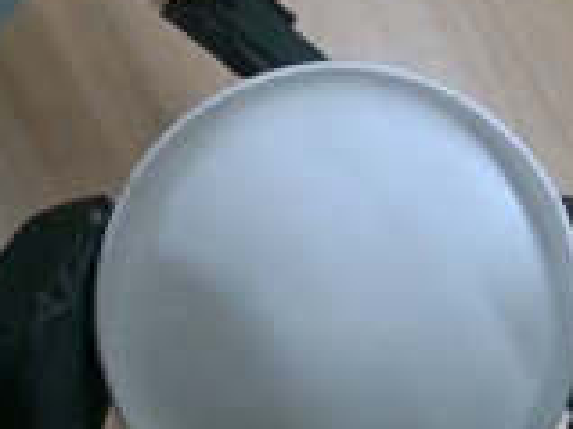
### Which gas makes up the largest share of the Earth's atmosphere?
Nitrogen

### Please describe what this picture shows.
A pale, round object with a raised rim fills much of the view, with dark gripper parts around it and a wood-grain surface beneath.

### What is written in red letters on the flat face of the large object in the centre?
There is no writing on the flat face of the central object; it is plain.

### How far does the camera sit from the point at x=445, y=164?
3.4 inches

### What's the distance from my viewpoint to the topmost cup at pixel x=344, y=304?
3.4 inches

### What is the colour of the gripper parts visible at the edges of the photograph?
Black

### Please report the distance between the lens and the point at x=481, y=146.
3.4 inches

